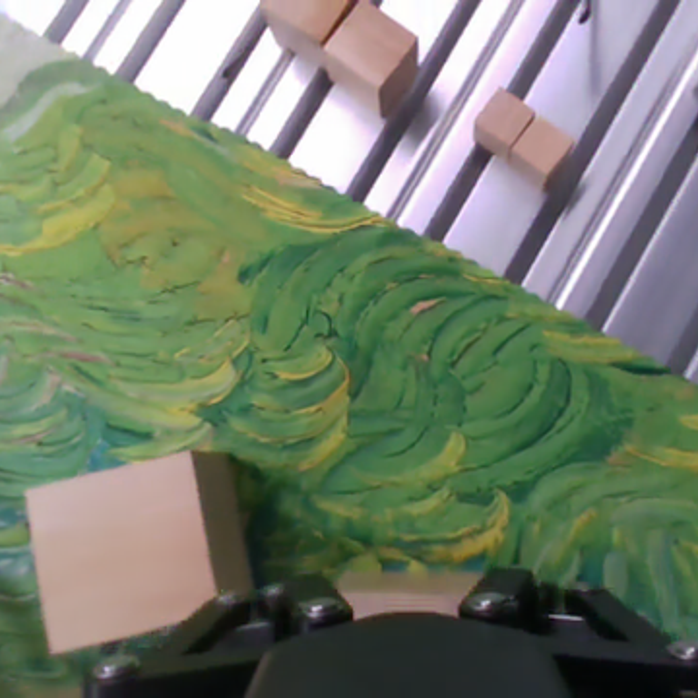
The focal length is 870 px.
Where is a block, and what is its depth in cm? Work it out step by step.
Pixel: (136, 526)
Edges: (34, 571), (241, 527)
Size in the image = sqrt((241 - 34)^2 + (571 - 527)^2) = 212 px
True size: about 7.6 cm
Distance = focal length * true size / size in the image = 870 * 7.6 / 212 = 31.2 cm
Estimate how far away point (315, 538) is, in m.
0.365
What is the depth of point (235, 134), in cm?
39.3
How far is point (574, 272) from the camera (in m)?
0.384
